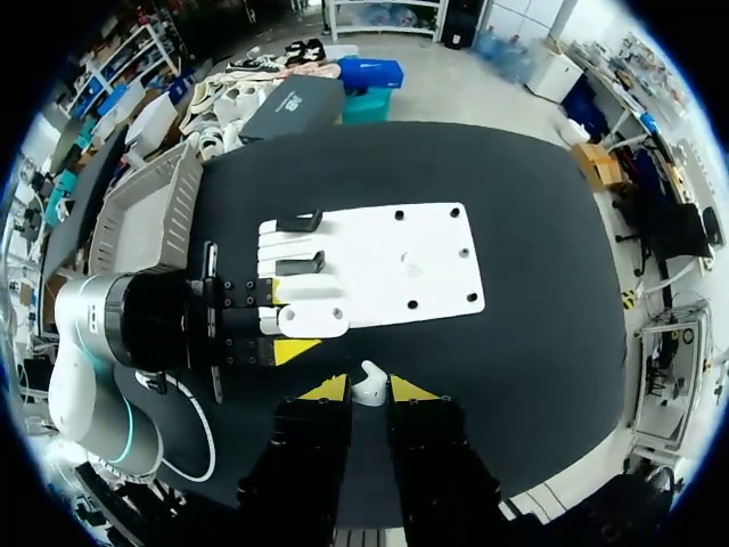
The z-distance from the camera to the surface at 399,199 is 13.0 inches.
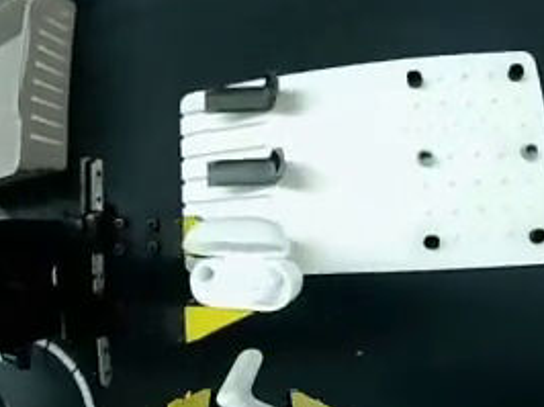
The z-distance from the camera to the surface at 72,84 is 17.3 inches.
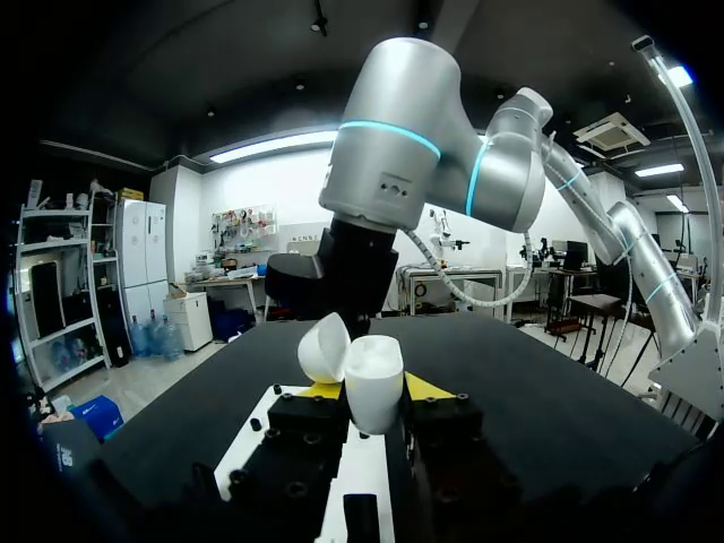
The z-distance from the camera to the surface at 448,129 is 6.3 inches.
